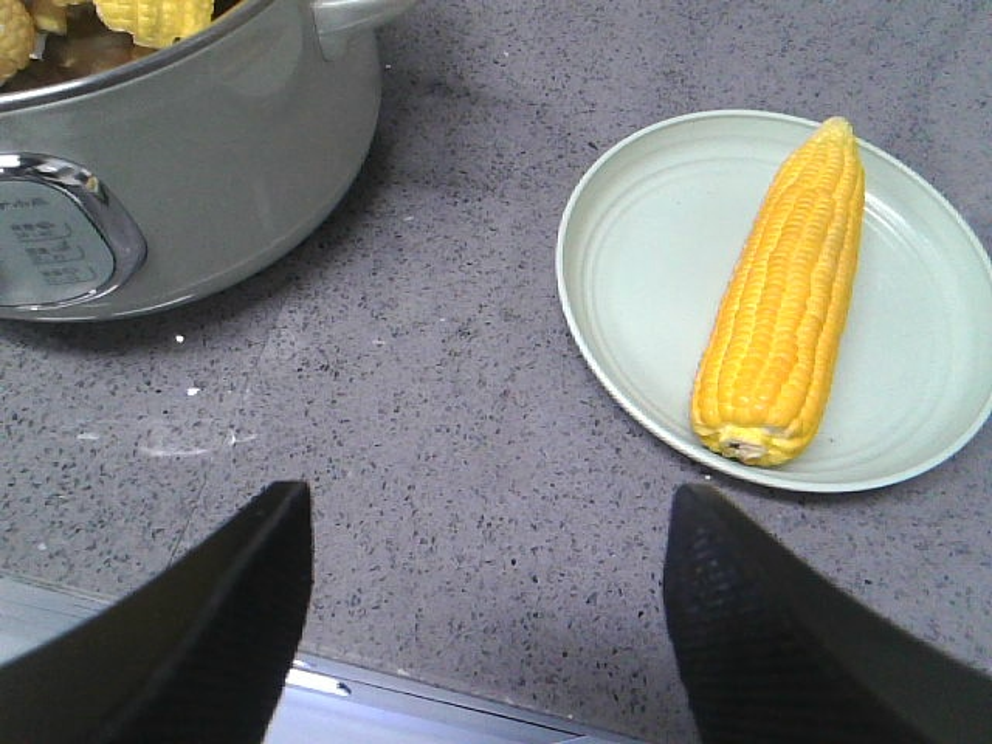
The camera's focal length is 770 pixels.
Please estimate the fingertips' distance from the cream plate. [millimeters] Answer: 280 millimeters.
